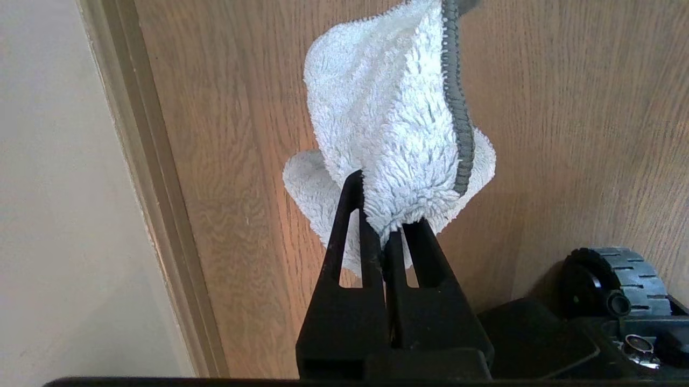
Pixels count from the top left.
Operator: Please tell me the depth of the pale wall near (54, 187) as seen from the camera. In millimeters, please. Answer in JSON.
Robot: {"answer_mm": 331}
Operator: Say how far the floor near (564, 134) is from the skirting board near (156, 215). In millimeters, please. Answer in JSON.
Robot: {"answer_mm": 548}
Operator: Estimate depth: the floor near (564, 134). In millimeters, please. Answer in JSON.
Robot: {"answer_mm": 457}
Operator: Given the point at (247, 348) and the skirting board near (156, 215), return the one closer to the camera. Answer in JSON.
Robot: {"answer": "skirting board near (156, 215)"}
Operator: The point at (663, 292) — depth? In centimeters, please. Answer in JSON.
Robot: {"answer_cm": 41.9}
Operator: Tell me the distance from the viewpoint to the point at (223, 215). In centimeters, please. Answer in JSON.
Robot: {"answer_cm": 50.8}
